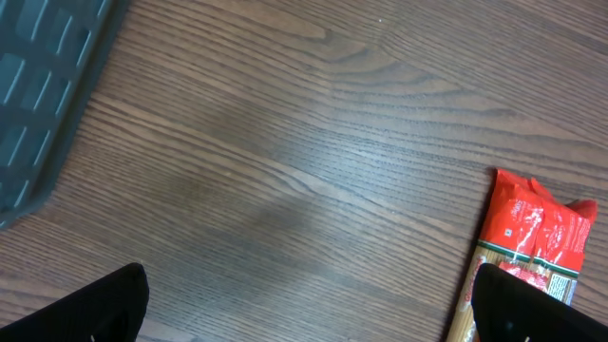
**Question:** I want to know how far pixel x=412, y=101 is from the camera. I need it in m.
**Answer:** About 0.272 metres from the camera.

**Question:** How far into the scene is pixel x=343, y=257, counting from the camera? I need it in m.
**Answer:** It's roughly 0.267 metres from the lens.

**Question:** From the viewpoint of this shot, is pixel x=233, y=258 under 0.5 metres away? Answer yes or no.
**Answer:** yes

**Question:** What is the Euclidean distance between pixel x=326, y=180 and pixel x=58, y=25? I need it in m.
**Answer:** Around 0.206 metres.

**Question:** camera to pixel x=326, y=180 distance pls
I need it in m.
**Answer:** I'd say 0.266 metres.

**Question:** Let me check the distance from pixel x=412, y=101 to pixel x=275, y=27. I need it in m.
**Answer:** It comes to 0.135 metres.

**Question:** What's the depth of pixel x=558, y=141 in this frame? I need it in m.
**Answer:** The depth is 0.282 metres.

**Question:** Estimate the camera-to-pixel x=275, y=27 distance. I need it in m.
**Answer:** Somewhere near 0.264 metres.

